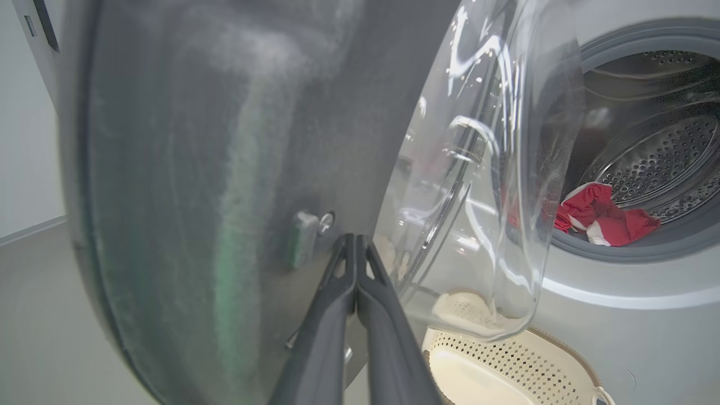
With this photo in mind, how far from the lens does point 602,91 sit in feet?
1.76

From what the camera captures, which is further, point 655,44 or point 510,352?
point 510,352

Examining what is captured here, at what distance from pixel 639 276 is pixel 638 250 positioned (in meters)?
0.05

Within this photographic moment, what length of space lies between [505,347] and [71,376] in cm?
76.7

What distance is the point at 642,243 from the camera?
1.301ft

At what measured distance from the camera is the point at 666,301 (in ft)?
1.27

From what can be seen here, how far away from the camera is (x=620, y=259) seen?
16.02 inches

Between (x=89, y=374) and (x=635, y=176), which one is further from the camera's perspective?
(x=635, y=176)

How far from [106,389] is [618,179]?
105.9cm

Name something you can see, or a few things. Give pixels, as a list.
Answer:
- washing machine door (224, 140)

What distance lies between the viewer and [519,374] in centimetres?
52.5

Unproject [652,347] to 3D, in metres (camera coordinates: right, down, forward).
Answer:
(0.473, 0.240, 0.417)

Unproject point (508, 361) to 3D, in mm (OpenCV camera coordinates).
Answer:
(290, 321, 532)

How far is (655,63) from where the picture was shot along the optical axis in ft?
1.48

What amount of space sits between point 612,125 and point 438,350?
60.6cm

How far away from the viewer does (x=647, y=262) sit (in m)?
0.39

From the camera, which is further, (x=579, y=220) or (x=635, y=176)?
(x=635, y=176)

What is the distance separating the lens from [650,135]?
1.754 ft
